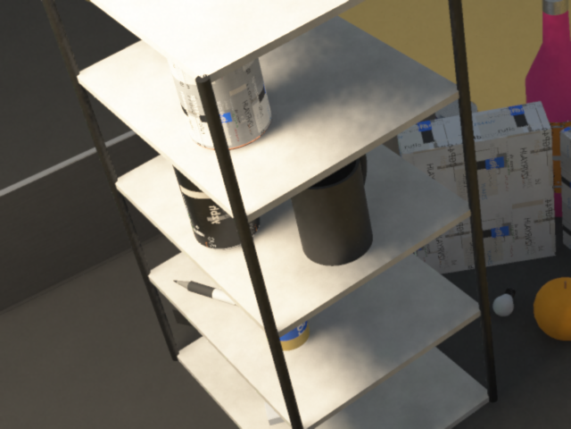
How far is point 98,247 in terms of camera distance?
1510 mm

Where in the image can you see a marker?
[205,290]

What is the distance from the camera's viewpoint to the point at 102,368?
139.9cm

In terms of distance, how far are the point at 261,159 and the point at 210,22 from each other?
0.451 ft

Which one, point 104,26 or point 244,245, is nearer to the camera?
point 244,245

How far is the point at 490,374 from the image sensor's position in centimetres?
122.3

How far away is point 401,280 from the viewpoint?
47.86 inches

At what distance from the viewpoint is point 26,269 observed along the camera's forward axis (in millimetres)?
1465

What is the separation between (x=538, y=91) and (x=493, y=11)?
171.7cm

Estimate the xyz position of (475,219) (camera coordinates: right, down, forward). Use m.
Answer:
(0.179, 0.005, 1.080)

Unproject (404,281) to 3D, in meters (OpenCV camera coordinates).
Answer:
(0.126, 0.070, 1.214)

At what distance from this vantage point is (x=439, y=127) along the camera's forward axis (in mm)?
1316

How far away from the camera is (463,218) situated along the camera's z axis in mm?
1076

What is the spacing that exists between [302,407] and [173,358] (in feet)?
1.028

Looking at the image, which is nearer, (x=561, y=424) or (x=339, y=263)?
(x=339, y=263)

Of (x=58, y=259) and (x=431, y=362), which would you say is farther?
(x=58, y=259)

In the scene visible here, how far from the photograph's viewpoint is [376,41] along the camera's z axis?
106.9 centimetres

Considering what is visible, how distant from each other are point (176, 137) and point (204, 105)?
0.182 meters

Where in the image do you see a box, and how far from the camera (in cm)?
(501, 184), 132.7 cm
